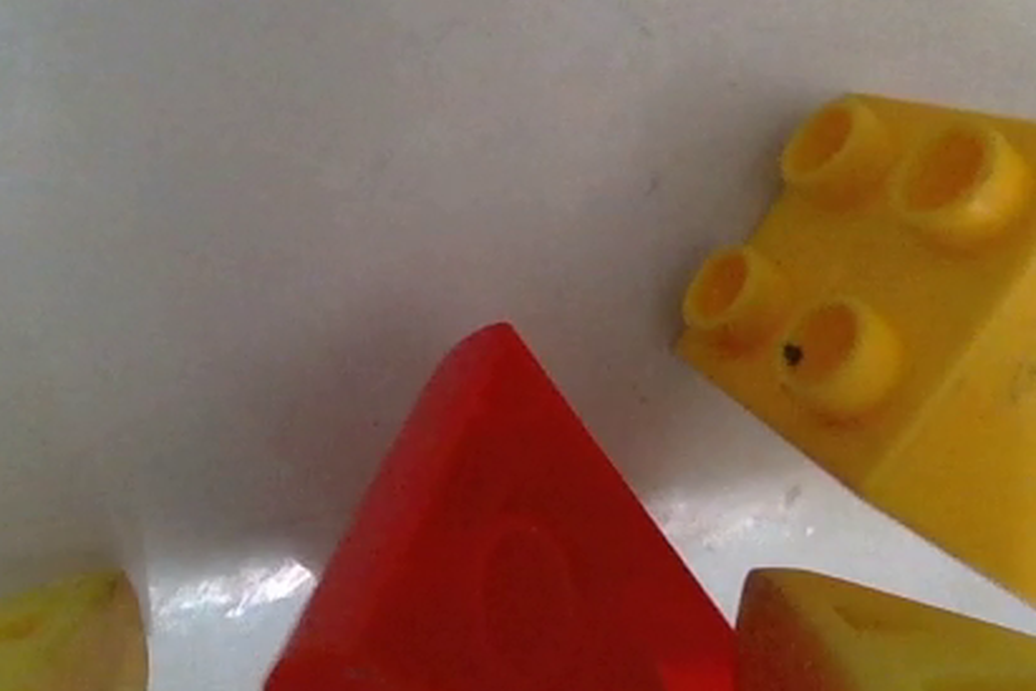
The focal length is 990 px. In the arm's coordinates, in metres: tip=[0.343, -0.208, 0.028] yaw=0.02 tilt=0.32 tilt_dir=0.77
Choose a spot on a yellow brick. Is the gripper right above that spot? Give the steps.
Yellow brick: pixel (989, 369)
Spot straight below the gripper: (438, 622)
Gap right in the image: about 0.036 m
Gap up in the image: about 0.030 m
Image right, in the arm's axes = (cos(yaw), sin(yaw)) = (cos(0.02), sin(0.02)) = (1.000, 0.020)
Image up, in the arm's axes = (-sin(yaw), cos(yaw)) = (-0.020, 1.000)
Move = gap right * image right + gap up * image up = 0.036 * (1.000, 0.020) + 0.030 * (-0.020, 1.000) = (0.035, 0.031) m
Goal = tip + move = (0.343, -0.208) + (0.035, 0.031) = (0.378, -0.177) m
Distance to move = sqrt(0.035^2 + 0.031^2) = 0.047 m
Lined up (within 0.02 m)? 0.047 >= 0.02, so no
